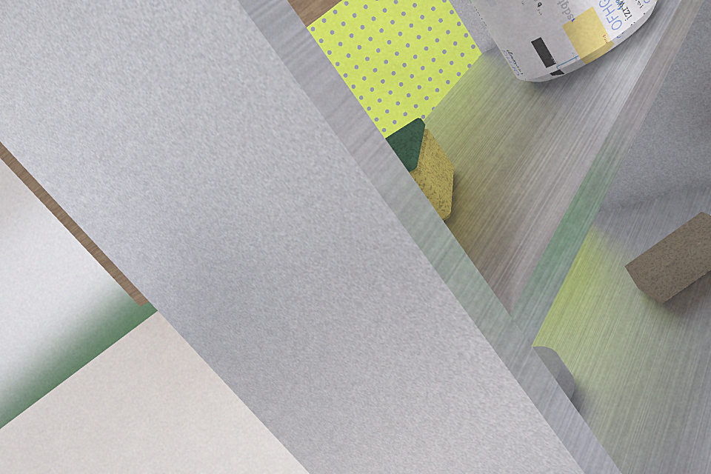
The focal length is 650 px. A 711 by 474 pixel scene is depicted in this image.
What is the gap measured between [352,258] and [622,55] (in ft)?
0.69

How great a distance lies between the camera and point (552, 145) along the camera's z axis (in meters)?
0.29

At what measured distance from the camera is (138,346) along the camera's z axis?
414.0 centimetres

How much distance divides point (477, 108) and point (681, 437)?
0.22 metres

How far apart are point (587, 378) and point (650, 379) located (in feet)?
0.14

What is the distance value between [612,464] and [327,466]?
162 mm

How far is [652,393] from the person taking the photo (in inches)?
14.93

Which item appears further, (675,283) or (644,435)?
(675,283)

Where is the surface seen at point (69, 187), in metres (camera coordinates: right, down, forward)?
(-0.126, -0.022, 0.286)

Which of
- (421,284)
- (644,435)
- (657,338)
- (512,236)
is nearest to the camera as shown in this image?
(421,284)

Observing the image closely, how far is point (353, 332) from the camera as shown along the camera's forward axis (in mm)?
235

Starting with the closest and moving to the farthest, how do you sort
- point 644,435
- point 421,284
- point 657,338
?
point 421,284 → point 644,435 → point 657,338

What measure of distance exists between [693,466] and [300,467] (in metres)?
1.67

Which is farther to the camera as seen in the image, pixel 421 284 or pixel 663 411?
pixel 663 411

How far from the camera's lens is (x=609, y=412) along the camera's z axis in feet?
1.27

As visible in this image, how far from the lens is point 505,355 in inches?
7.84

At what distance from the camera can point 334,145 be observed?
17.5 centimetres

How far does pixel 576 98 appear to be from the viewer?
321 mm

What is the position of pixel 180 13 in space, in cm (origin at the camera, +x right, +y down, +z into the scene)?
(-4.7, -6.0, 17.4)

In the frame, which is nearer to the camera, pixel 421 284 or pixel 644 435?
pixel 421 284

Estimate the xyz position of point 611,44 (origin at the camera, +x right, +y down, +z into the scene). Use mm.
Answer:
(135, -102, 343)

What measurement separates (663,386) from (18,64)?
36.7 centimetres

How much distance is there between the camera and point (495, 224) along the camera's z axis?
26.3cm
